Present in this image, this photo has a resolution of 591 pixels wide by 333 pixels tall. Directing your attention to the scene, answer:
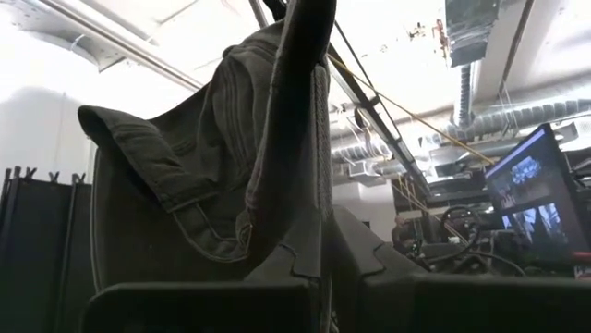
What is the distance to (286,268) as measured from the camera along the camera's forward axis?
0.061m

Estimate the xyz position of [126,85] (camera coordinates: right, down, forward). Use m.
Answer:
(-1.487, -0.735, 2.642)

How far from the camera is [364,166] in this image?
14.598 feet

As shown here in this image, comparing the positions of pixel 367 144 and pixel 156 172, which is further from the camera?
pixel 367 144

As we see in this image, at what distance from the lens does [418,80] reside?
10.280ft

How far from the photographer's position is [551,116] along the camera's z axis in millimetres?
3691

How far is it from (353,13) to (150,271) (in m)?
2.464

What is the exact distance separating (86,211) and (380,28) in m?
2.519

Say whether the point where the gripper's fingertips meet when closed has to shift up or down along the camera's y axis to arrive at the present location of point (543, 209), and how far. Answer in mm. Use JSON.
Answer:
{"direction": "down", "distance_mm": 102}

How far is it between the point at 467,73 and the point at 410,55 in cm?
77.7

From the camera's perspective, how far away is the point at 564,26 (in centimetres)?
262.7

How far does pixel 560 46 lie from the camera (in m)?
2.876

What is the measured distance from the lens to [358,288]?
0.208 ft

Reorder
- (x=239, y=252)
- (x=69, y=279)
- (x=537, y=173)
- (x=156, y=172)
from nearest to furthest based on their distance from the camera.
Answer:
(x=239, y=252), (x=156, y=172), (x=537, y=173), (x=69, y=279)

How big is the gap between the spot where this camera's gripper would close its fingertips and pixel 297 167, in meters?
0.023

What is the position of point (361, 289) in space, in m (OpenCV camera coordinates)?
(0.015, 0.025, 0.062)

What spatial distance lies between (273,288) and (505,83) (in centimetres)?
430.7

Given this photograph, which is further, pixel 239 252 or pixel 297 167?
pixel 239 252

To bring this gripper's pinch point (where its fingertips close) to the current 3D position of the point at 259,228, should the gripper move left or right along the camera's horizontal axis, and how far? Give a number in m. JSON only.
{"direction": "left", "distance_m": 0.025}

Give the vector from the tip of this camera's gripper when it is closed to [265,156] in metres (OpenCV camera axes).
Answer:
(-0.021, -0.023, 0.011)

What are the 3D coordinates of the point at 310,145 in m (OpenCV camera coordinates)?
(0.007, -0.009, 0.116)

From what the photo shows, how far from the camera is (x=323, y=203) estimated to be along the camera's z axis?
3.92 inches

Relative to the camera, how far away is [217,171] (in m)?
0.184

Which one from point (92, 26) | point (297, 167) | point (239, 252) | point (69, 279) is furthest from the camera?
point (92, 26)

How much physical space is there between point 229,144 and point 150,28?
247.2 centimetres

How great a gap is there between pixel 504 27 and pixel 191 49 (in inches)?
106.66

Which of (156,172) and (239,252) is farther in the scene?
(156,172)
